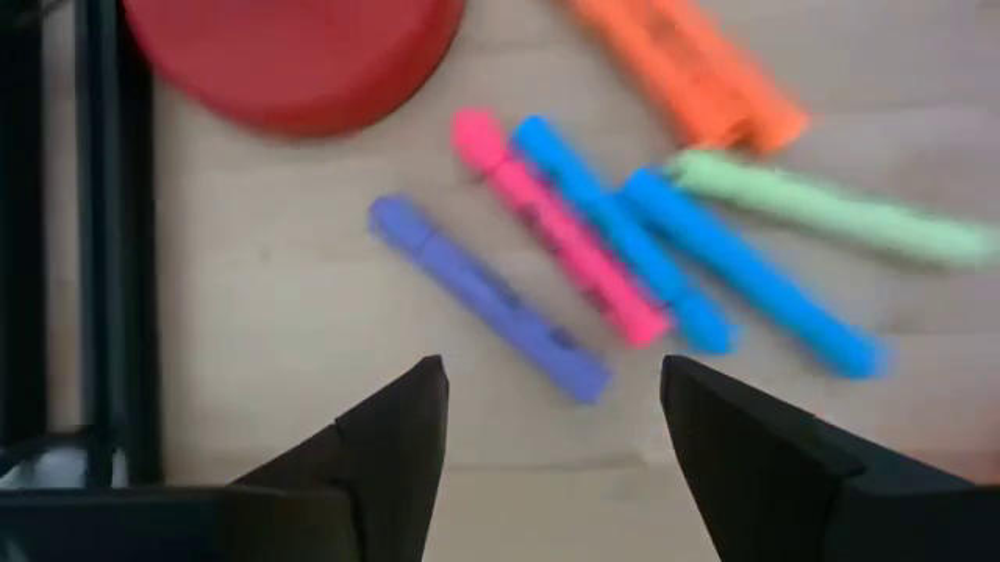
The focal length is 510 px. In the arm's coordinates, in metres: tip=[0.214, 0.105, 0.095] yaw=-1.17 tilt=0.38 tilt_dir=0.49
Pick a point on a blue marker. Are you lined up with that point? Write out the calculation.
Blue marker: at (400, 224)
Where the gripper would land: (538, 340)
Error right in the image ~ -0.060 m
Error up in the image ~ 0.051 m
Image right, in the arm's axes = (cos(yaw), sin(yaw)) = (cos(-1.17), sin(-1.17)) = (0.390, -0.921)
Image up, in the arm's axes = (-sin(yaw), cos(yaw)) = (0.921, 0.390)
Move = error right * image right + error up * image up = -0.060 * (0.390, -0.921) + 0.051 * (0.921, 0.390) = (0.024, 0.075) m
New position = tip + move = (0.214, 0.105) + (0.024, 0.075) = (0.238, 0.180) m
Distance to move = sqrt(0.024**2 + 0.075**2) = 0.079 m
Lined up (within 0.02 m)? 0.079 >= 0.02, so no
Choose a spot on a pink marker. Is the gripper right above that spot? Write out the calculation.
Pink marker: at (596, 272)
Where the gripper would land: (538, 340)
Error right in the image ~ 0.024 m
Error up in the image ~ 0.029 m
Image right, in the arm's axes = (cos(yaw), sin(yaw)) = (cos(-1.17), sin(-1.17)) = (0.390, -0.921)
Image up, in the arm's axes = (-sin(yaw), cos(yaw)) = (0.921, 0.390)
Move = error right * image right + error up * image up = 0.024 * (0.390, -0.921) + 0.029 * (0.921, 0.390) = (0.036, -0.011) m
New position = tip + move = (0.214, 0.105) + (0.036, -0.011) = (0.250, 0.094) m
Distance to move = sqrt(0.036**2 + (-0.011)**2) = 0.038 m
Lined up (within 0.02 m)? 0.038 >= 0.02, so no
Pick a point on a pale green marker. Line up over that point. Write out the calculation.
Pale green marker: at (903, 231)
Where the gripper would land: (538, 340)
Error right in the image ~ 0.148 m
Error up in the image ~ 0.044 m
Image right, in the arm's axes = (cos(yaw), sin(yaw)) = (cos(-1.17), sin(-1.17)) = (0.390, -0.921)
Image up, in the arm's axes = (-sin(yaw), cos(yaw)) = (0.921, 0.390)
Move = error right * image right + error up * image up = 0.148 * (0.390, -0.921) + 0.044 * (0.921, 0.390) = (0.098, -0.119) m
New position = tip + move = (0.214, 0.105) + (0.098, -0.119) = (0.312, -0.014) m
Distance to move = sqrt(0.098**2 + (-0.119)**2) = 0.154 m
Lined up to begin with (within 0.02 m)? 0.154 >= 0.02, so no
